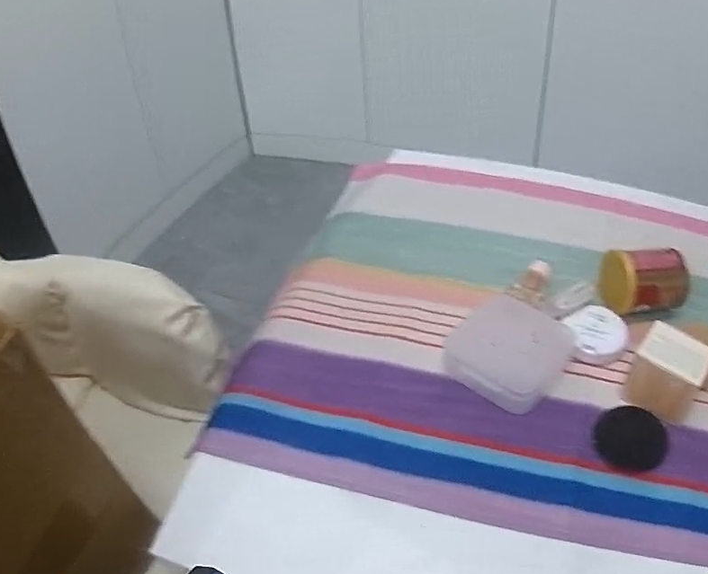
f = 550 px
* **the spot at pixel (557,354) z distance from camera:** 38 centimetres.
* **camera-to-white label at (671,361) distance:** 33 centimetres.
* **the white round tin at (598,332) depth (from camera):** 40 centimetres.
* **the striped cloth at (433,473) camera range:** 35 centimetres.
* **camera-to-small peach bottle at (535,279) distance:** 46 centimetres.
